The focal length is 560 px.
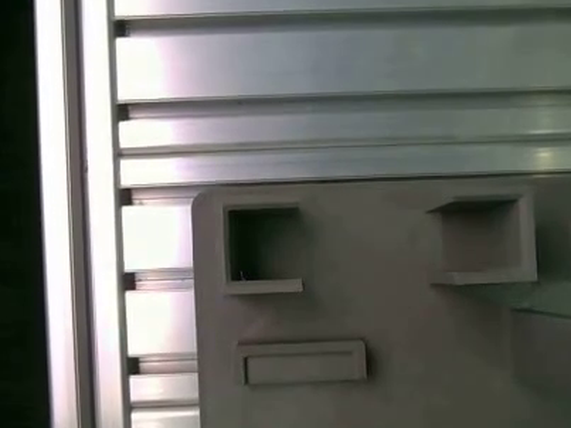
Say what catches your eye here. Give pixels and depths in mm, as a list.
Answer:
- ribbed metal desk [397,63]: 276 mm
- pale grey plastic holder tray [397,346]: 256 mm

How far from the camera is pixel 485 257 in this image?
25.3cm

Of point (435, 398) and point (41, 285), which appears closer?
point (435, 398)

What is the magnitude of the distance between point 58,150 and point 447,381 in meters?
0.211

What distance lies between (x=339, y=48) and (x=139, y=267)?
14.1 cm

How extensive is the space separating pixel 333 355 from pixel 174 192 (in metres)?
0.107

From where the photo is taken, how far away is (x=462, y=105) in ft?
0.906

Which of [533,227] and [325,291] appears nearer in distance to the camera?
[533,227]

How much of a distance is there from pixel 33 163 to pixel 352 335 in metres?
1.025

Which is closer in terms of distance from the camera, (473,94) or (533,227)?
(533,227)

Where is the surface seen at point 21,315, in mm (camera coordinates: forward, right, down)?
(1091, -523, 200)

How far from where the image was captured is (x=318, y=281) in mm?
258

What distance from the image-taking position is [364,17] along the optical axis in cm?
28.0

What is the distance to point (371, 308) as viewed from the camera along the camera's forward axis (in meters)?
0.257

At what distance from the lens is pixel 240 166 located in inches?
10.62

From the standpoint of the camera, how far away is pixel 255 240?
260 mm

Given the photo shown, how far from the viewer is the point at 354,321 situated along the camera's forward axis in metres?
0.257

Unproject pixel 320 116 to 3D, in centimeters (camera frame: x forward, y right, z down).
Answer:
(27.4, 1.7, -4.6)
